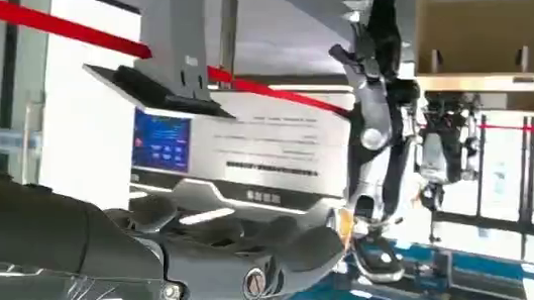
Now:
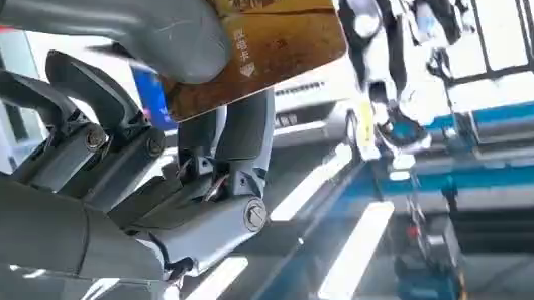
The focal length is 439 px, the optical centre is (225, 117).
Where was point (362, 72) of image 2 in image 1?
[355, 184]
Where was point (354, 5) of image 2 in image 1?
[368, 116]
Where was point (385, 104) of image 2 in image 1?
[367, 221]
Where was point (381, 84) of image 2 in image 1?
[370, 200]
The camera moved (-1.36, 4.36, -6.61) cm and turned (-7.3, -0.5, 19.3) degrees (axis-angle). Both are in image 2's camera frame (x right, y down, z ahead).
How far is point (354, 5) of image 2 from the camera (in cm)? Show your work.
In image 1: (368, 116)
Lens distortion: small
Corrected for the turn = (368, 116) rotated by (7.3, 0.5, -19.3) degrees = (356, 12)
Shift in y = 12 − 5 = 7 px, too small to triangulate
Depth by eye ≈ 175.0 cm
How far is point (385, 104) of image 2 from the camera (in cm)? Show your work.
In image 1: (367, 221)
Lens distortion: small
Corrected for the turn = (367, 221) rotated by (7.3, 0.5, -19.3) degrees = (386, 112)
Shift in y = 112 − 104 = 8 px, too small to triangulate
Depth by eye ≈ 180.8 cm
